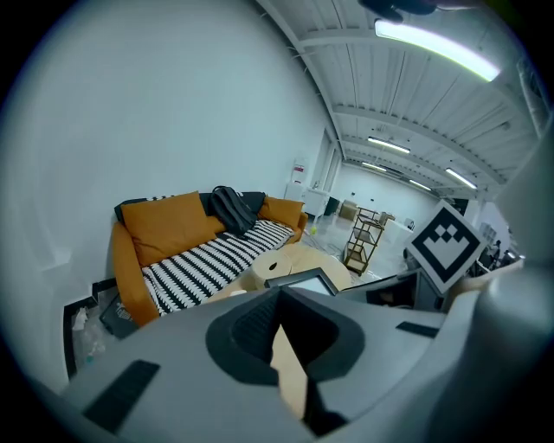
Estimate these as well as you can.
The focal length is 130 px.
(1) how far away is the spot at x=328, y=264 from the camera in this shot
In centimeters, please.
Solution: I'd say 81.9 centimeters.
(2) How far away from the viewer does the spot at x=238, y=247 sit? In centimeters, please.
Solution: About 89.0 centimeters.
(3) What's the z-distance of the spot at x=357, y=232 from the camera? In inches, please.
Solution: Looks like 68.6 inches.
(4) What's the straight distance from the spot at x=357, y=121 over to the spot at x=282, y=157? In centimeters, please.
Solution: I'd say 277.6 centimeters.
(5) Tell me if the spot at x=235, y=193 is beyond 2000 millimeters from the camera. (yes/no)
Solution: no
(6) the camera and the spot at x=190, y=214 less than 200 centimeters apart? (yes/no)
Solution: yes
